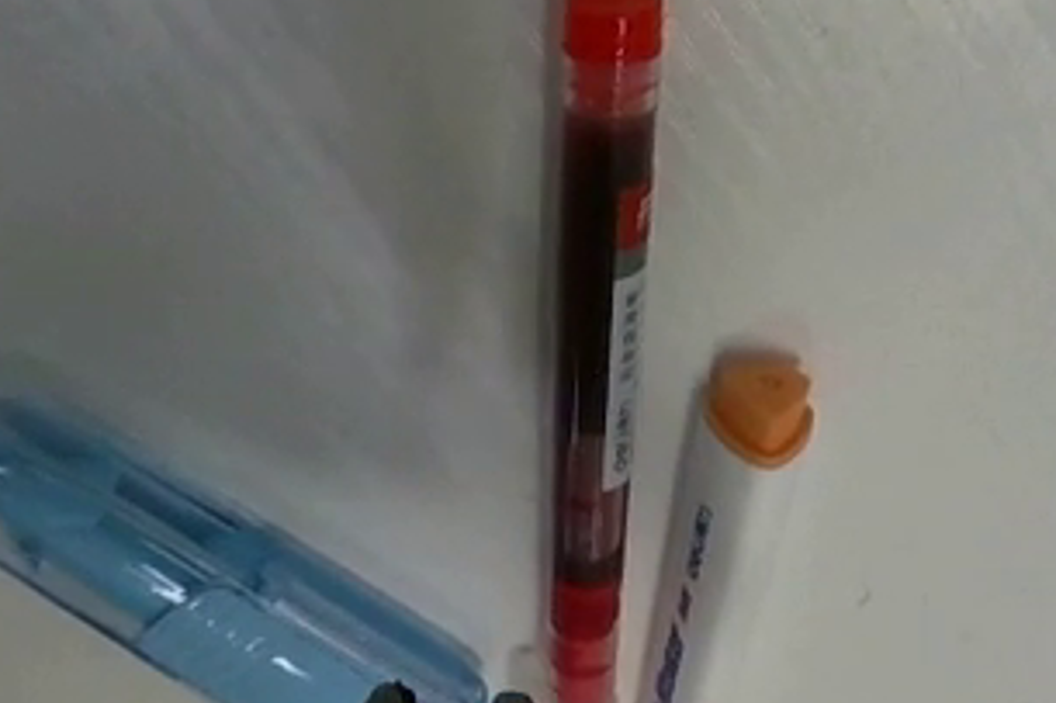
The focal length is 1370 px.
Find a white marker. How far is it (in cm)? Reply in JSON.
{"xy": [759, 413], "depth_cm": 15.6}
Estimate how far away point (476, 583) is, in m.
0.186
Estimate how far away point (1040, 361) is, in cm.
15.8
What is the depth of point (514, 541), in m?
0.181
